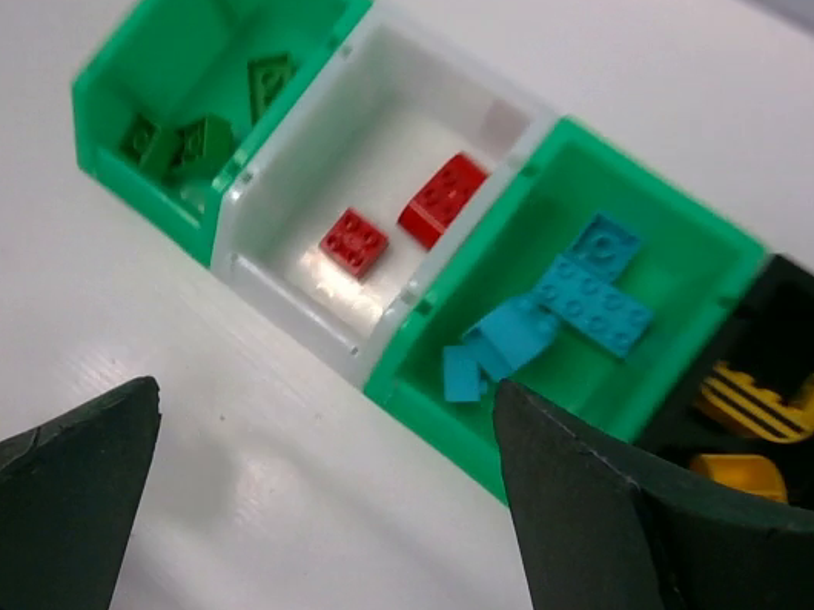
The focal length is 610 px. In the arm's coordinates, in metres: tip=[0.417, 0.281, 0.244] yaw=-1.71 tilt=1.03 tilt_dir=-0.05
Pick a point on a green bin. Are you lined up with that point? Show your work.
Green bin: pixel (433, 401)
Where the gripper would land, going straight down: (391, 401)
Gap right in the image ≈ 0.023 m
Gap up in the image ≈ 0.000 m
Image right, in the arm's axes = (cos(yaw), sin(yaw)) = (cos(-1.71), sin(-1.71)) = (-0.139, -0.990)
Image up, in the arm's axes = (-sin(yaw), cos(yaw)) = (0.990, -0.139)
Move = gap right * image right + gap up * image up = 0.023 * (-0.139, -0.990) + 0.000 * (0.990, -0.139) = (-0.003, -0.023) m
Target = tip + move = (0.417, 0.281) + (-0.003, -0.023) = (0.414, 0.258) m
Length of the move = sqrt((-0.003)^2 + (-0.023)^2) = 0.023 m
Lined up (within 0.02 m)? 0.023 >= 0.02, so no
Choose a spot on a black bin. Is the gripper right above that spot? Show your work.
Black bin: pixel (779, 298)
Where the gripper would land, going straight down: (391, 401)
Gap right in the image ≈ 0.196 m
Gap up in the image ≈ 0.051 m
Image right, in the arm's axes = (cos(yaw), sin(yaw)) = (cos(-1.71), sin(-1.71)) = (-0.139, -0.990)
Image up, in the arm's axes = (-sin(yaw), cos(yaw)) = (0.990, -0.139)
Move = gap right * image right + gap up * image up = 0.196 * (-0.139, -0.990) + 0.051 * (0.990, -0.139) = (0.023, -0.201) m
Target = tip + move = (0.417, 0.281) + (0.023, -0.201) = (0.440, 0.080) m
Length of the move = sqrt(0.023^2 + (-0.201)^2) = 0.202 m
Lined up (within 0.02 m)? 0.202 >= 0.02, so no
